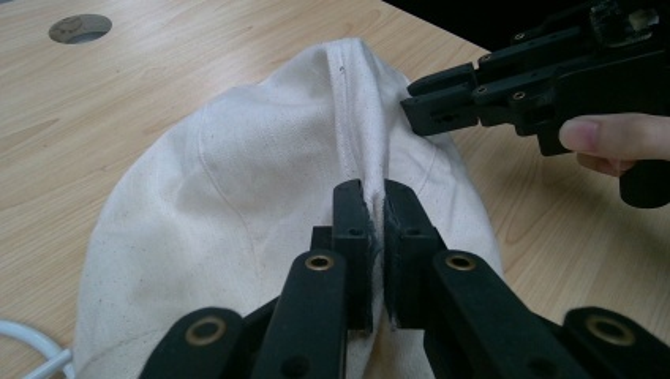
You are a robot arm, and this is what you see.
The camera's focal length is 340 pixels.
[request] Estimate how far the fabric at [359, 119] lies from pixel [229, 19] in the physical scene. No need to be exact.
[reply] Estimated: 26 centimetres.
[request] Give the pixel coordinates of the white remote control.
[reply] This image doesn't seem to have a white remote control in it.
